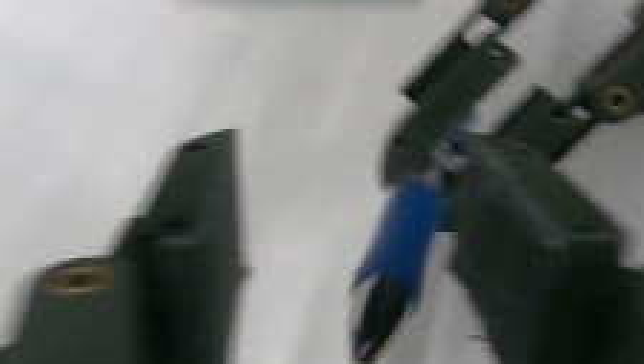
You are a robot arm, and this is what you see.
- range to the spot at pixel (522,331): 8.8 centimetres
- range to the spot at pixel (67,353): 6.6 centimetres
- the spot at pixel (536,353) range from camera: 8.5 centimetres
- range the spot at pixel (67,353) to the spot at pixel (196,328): 2.0 centimetres
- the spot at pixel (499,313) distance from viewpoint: 9.5 centimetres
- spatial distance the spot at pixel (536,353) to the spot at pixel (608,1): 23.6 centimetres
